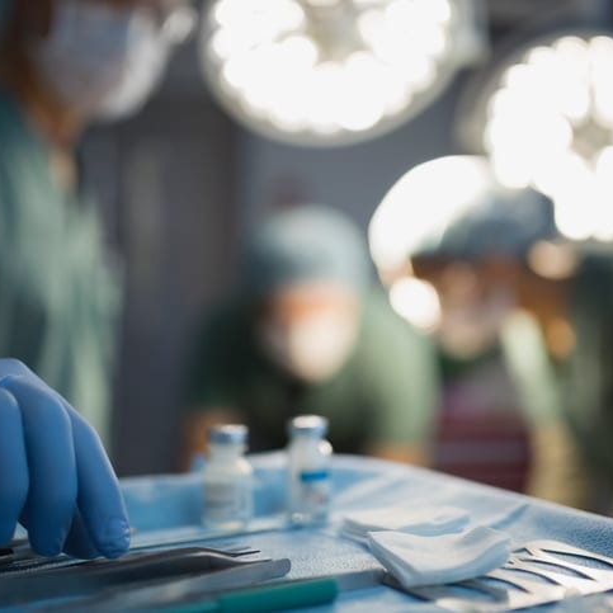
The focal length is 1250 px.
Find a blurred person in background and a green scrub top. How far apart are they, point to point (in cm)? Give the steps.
Blurred person in background: pixel (312, 347), depth ≈ 215.1 cm
Green scrub top: pixel (343, 399), depth ≈ 223.9 cm
Gap across the image ≈ 11.1 cm
Depth gap = 223.9 − 215.1 = 8.8 cm
Straight-line distance = √(gap across the image² + depth gap²) = √(11.1² + 8.8²) = 14.2 cm
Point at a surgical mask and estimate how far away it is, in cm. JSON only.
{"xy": [311, 344], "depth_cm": 214.8}
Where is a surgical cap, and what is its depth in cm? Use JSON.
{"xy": [496, 226], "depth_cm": 201.5}
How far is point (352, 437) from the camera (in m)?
2.245
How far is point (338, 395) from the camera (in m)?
2.242
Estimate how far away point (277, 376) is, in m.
2.239
